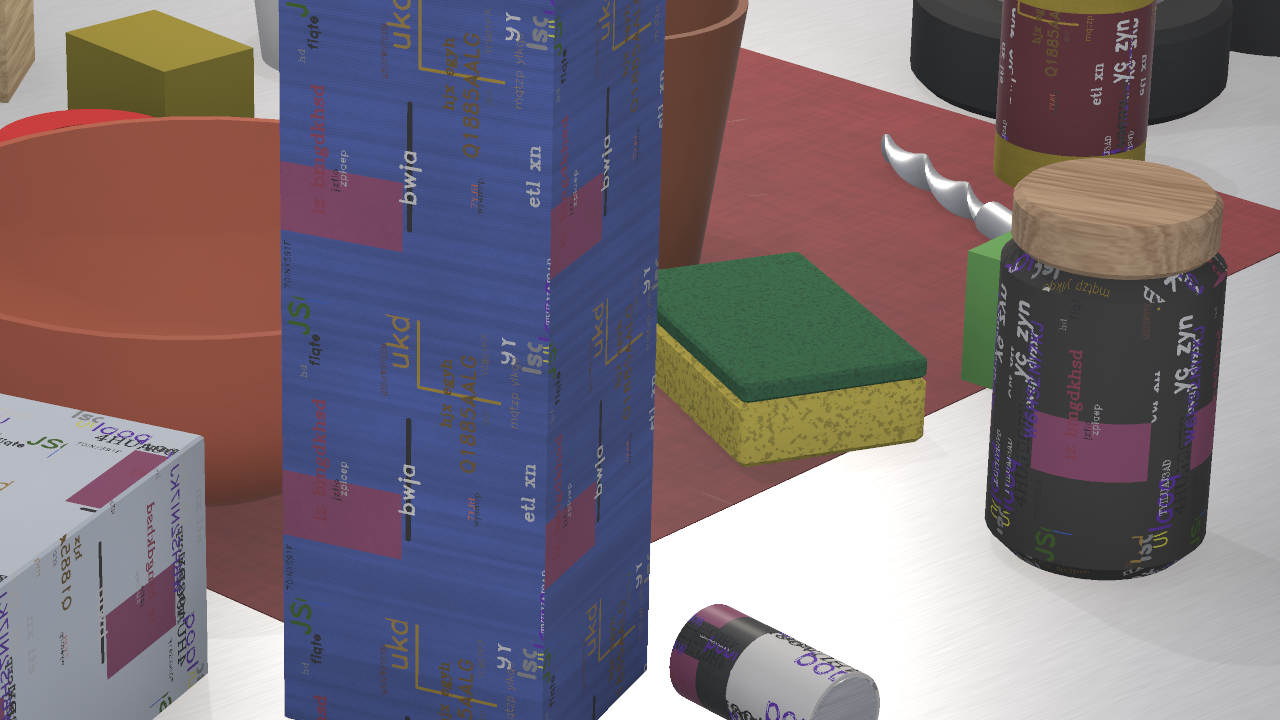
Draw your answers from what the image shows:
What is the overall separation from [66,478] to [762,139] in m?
0.48

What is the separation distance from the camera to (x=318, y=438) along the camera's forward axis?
1.06 metres

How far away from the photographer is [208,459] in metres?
1.17

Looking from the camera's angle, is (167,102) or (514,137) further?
(167,102)

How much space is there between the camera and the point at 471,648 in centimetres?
106.4

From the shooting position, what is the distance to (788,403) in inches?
48.81

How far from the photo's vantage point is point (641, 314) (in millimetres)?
1075

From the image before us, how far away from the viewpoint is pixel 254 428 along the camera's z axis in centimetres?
115.8

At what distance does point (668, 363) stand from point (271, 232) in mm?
126

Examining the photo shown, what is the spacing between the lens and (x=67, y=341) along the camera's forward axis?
44.97 inches

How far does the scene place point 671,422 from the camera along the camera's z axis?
127.3cm

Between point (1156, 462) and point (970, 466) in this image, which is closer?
point (1156, 462)

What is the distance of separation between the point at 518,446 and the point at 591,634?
0.222 feet

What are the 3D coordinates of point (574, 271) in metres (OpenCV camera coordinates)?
(-0.016, -0.021, 1.030)

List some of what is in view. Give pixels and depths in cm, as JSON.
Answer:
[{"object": "jar", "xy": [1106, 368], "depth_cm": 115.1}, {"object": "battery", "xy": [764, 672], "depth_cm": 107.8}]

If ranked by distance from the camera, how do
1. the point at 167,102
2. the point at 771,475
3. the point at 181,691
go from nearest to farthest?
the point at 181,691 → the point at 771,475 → the point at 167,102

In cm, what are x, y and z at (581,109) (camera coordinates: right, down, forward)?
(-1.4, -5.9, 101.7)

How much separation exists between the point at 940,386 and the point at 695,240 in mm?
109
